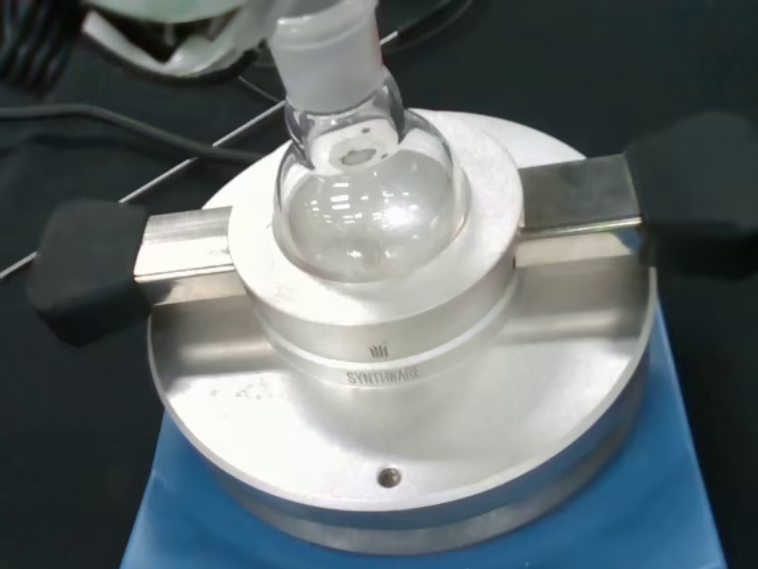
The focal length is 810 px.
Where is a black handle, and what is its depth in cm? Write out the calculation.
Pixel: (695, 169)
Edge pixels: (691, 118), (691, 273)
Span in the image = 273 - 118 = 155 px
Actual span ≈ 4.2 cm
Depth = focal length · actual span / span in the image = 810 · 4.2 / 155 = 21.9 cm
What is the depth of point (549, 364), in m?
0.210
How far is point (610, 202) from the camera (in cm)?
20.6
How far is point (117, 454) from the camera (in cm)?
32.0
